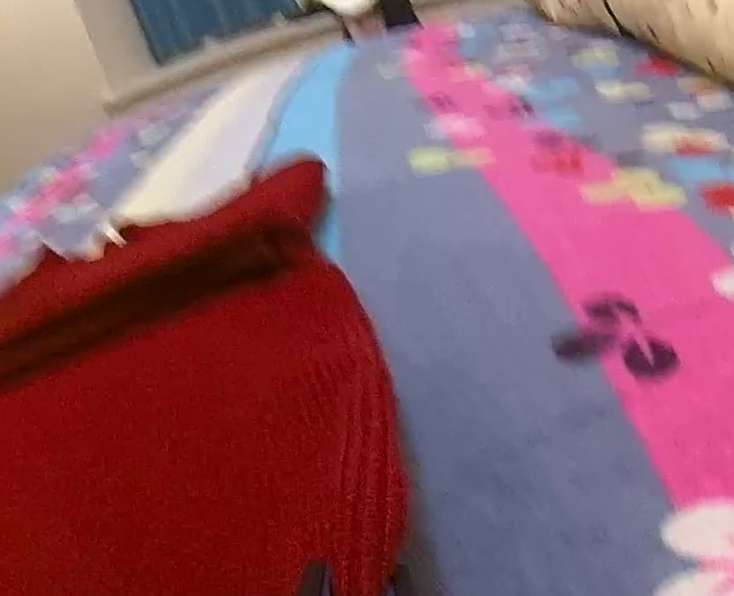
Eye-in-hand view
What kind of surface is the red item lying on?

A patterned bedspread

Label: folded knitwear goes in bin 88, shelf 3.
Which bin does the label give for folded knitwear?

Bin 88

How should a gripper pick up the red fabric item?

Pinch a fold of the fabric gently and lift slowly so that it doesn't snag or stretch.

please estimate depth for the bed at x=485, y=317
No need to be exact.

14 inches

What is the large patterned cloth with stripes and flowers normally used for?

It is normally used for covering a bed.

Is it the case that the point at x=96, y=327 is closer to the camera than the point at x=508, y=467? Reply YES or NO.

NO

